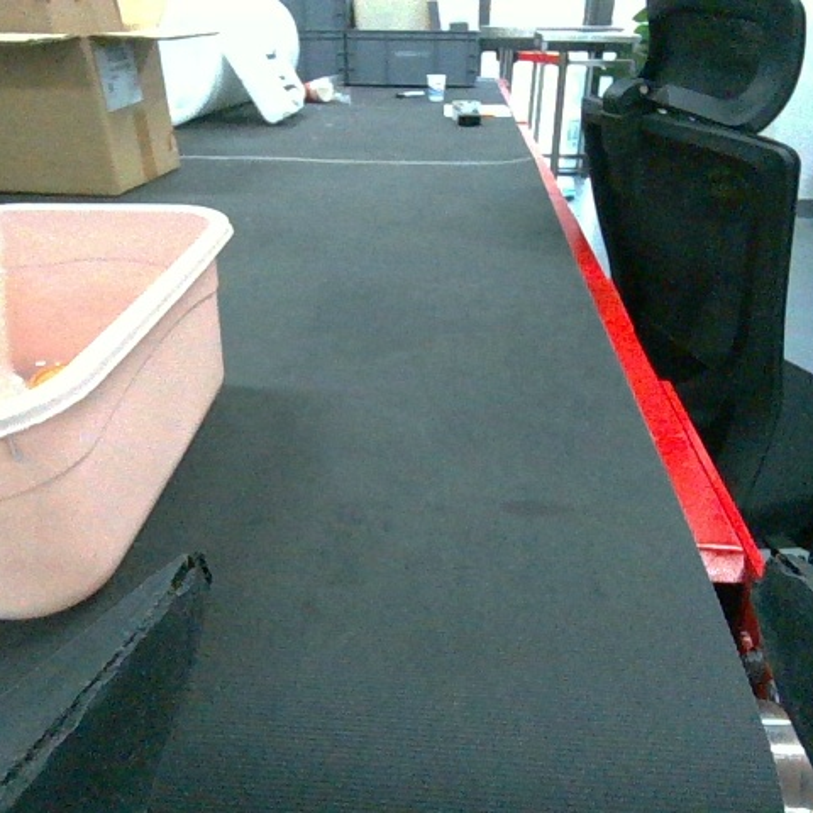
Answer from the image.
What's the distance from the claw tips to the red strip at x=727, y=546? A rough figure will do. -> 38 cm.
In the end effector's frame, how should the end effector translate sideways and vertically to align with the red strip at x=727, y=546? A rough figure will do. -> 19 cm right; 21 cm down.
